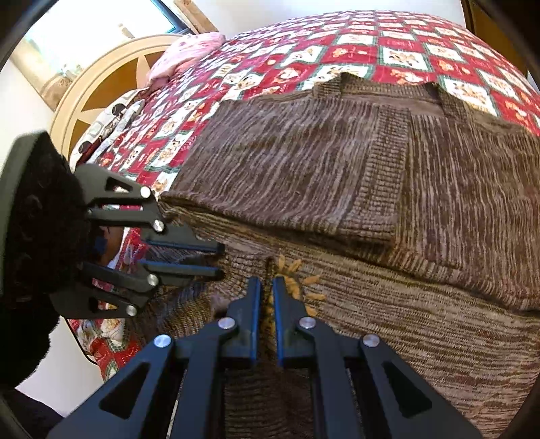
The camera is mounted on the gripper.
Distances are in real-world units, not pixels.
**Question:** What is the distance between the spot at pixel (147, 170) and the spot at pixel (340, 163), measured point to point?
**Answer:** approximately 31.8 cm

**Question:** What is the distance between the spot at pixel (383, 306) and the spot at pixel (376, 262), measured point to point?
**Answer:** approximately 2.5 cm

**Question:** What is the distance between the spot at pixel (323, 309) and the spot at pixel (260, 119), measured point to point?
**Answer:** approximately 19.9 cm

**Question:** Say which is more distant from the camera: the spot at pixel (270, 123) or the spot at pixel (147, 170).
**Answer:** the spot at pixel (147, 170)

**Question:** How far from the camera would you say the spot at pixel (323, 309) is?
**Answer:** approximately 10.8 cm

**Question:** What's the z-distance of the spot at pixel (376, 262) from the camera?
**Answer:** approximately 10.3 cm

